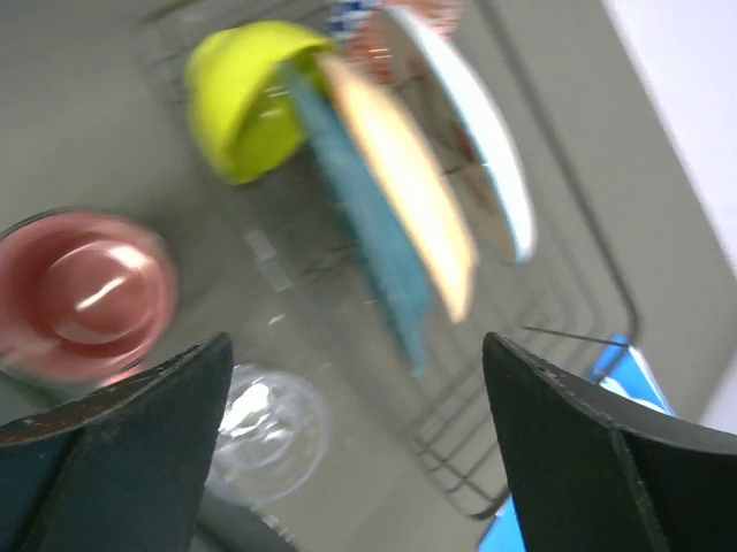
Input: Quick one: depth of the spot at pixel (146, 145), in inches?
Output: 13.4 inches, roughly.
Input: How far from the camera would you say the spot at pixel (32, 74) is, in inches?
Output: I'd estimate 12.2 inches.
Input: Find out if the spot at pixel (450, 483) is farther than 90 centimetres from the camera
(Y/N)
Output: N
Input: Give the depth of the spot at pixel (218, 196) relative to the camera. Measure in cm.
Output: Close to 36.3 centimetres.
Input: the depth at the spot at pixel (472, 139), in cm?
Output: About 24.4 centimetres.
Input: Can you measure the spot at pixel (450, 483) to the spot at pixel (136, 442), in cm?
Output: Roughly 43.7 centimetres in a straight line.
